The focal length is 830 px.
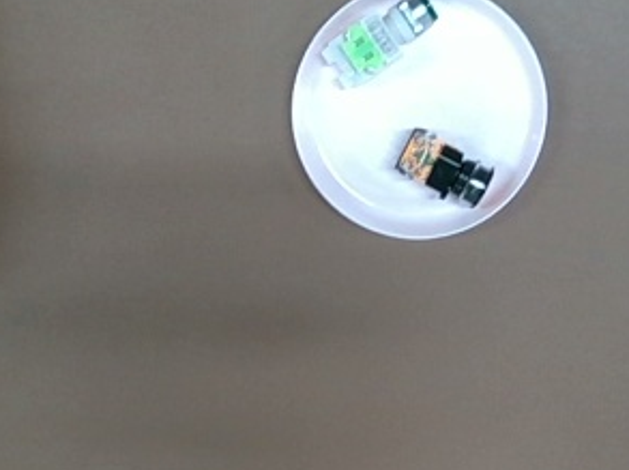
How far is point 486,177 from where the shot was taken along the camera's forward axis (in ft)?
1.979

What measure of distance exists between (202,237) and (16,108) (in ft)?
0.562

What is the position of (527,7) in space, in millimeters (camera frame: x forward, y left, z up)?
(598, -154, 164)

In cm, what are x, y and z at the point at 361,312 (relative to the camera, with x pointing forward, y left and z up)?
(65.5, -3.8, -6.2)

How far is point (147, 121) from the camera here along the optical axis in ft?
2.115

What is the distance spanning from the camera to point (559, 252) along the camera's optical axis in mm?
628

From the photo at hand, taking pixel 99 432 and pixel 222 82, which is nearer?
pixel 222 82

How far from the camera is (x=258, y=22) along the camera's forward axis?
62.2 cm

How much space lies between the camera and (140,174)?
25.72 inches

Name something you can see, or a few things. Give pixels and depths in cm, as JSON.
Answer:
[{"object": "orange switch", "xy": [445, 166], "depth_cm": 60.1}, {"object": "small pink-white plate", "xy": [505, 82], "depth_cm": 60.6}]

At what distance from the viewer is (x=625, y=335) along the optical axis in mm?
634

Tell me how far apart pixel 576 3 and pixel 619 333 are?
0.252m

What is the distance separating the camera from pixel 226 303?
2.184ft

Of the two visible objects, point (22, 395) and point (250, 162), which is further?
point (22, 395)

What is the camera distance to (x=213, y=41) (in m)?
0.628

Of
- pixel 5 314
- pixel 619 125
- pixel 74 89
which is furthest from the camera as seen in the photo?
pixel 5 314

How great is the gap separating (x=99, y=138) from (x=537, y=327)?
36.9cm

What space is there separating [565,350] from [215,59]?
350mm
